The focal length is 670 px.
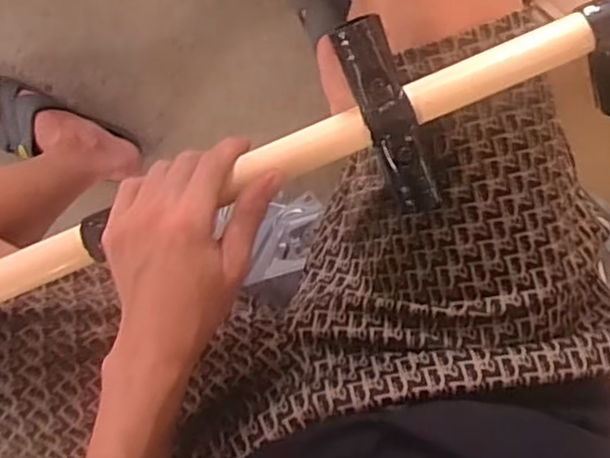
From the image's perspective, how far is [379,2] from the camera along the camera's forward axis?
1.423ft

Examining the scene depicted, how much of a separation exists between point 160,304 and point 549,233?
0.849ft

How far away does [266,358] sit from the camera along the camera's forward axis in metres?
0.497

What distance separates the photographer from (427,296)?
0.481m

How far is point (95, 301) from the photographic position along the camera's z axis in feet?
1.739

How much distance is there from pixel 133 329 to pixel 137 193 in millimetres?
85

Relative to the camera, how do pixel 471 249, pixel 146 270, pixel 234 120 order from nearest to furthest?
pixel 146 270, pixel 471 249, pixel 234 120

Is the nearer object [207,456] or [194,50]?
[207,456]

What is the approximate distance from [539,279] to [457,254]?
0.190 feet

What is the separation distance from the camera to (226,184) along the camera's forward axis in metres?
0.426

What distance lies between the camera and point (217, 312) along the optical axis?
1.365 ft

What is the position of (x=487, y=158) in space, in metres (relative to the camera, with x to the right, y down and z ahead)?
(0.123, -0.048, 0.438)

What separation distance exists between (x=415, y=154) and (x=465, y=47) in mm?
79

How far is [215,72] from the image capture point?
928 mm

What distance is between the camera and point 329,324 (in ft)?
1.611

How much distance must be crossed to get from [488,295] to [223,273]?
0.182 m

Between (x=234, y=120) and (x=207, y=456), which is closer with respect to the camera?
(x=207, y=456)

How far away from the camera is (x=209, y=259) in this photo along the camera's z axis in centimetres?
40.6

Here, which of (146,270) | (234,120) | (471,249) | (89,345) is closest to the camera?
(146,270)

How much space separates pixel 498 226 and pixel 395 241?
0.076m

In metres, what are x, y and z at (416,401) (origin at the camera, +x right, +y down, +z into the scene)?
(0.073, 0.109, 0.443)

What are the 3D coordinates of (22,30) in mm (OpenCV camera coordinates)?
(-398, -282, 943)

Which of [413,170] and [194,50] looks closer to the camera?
[413,170]
